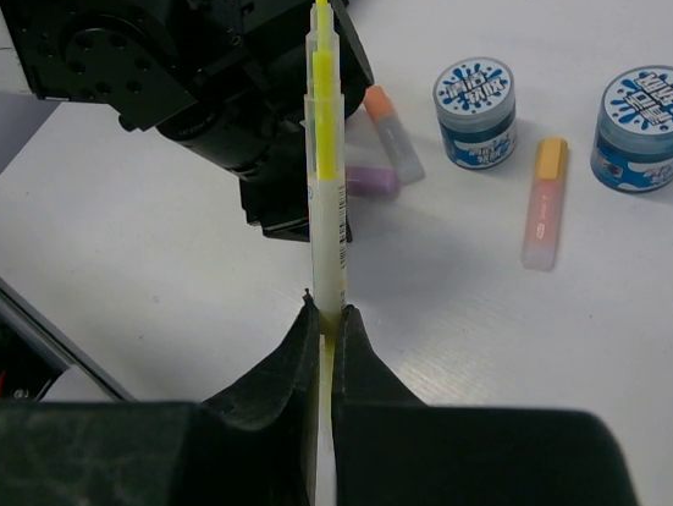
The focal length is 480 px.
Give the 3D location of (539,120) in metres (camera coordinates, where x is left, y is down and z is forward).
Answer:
(-0.181, -0.119, 0.422)

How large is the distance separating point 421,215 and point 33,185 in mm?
532

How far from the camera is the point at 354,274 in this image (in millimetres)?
420

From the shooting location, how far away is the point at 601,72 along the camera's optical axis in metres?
0.421

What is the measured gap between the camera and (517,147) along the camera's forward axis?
41.8 cm

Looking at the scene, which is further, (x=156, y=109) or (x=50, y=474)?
(x=156, y=109)

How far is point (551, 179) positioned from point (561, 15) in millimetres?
202

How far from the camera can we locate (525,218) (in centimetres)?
38.7

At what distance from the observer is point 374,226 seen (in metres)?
0.434

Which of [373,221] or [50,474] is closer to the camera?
[50,474]

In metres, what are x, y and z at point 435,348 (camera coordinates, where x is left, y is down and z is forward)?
(-0.077, 0.074, 0.368)

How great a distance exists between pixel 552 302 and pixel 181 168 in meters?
0.420

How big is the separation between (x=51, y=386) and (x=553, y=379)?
459 millimetres

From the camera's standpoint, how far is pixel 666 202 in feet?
1.160

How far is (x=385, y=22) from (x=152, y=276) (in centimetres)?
38.3

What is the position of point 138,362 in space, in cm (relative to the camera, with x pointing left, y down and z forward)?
(18.9, 10.4, 46.0)

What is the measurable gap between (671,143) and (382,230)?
22.4 centimetres

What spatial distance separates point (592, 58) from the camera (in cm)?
43.1

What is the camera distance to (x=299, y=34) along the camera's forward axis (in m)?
0.236

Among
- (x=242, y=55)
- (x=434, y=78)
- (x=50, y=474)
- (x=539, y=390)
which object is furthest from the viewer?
(x=434, y=78)

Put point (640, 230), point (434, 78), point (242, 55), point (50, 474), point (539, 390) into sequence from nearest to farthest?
1. point (50, 474)
2. point (242, 55)
3. point (539, 390)
4. point (640, 230)
5. point (434, 78)

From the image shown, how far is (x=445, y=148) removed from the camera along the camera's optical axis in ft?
1.424

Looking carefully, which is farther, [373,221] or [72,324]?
[72,324]
